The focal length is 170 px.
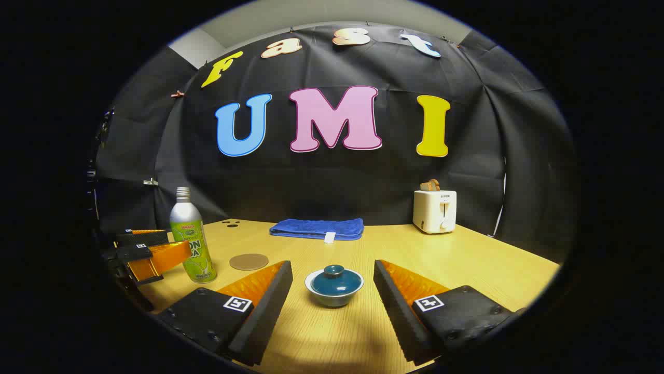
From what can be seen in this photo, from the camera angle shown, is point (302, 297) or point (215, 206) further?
point (215, 206)

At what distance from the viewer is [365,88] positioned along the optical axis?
23.11 inches

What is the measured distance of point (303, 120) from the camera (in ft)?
2.15

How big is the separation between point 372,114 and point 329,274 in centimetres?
67.3

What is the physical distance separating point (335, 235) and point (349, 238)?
5.3 centimetres

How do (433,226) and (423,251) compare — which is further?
(433,226)

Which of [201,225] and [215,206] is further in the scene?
[215,206]

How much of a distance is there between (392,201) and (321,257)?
45.9 centimetres

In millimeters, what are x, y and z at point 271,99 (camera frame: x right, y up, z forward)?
(-289, 494, 637)

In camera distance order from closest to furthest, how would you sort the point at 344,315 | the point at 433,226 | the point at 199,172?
the point at 344,315 → the point at 433,226 → the point at 199,172

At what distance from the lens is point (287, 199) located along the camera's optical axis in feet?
2.49

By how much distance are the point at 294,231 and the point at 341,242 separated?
19.5cm

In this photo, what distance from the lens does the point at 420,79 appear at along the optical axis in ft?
1.69

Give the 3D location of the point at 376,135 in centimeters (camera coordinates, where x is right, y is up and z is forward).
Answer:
(18.5, 26.5, 64.4)

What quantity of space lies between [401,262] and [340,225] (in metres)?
0.38

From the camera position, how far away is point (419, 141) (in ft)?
2.04

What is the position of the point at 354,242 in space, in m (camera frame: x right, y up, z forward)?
(0.072, -0.192, 0.530)

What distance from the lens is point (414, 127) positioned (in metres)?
0.60

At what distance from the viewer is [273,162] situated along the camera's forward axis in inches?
28.23

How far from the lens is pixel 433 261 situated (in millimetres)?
313

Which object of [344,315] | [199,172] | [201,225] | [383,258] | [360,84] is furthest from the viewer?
[199,172]

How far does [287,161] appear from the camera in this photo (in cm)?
71.3

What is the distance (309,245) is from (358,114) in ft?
1.99
